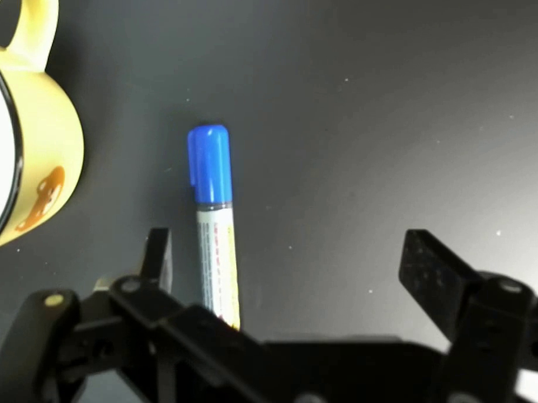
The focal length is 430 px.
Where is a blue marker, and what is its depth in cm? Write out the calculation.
Position in the image: (209, 173)
Edges: (198, 228), (233, 226)
Span in pixels = sqrt((233 - 198)^2 + (228 - 226)^2) = 35 px
Actual span: about 1.7 cm
Depth = focal length * actual span / span in pixels = 430 * 1.7 / 35 = 20.9 cm
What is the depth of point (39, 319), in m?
0.099
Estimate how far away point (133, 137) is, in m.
0.216
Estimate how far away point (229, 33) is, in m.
0.210
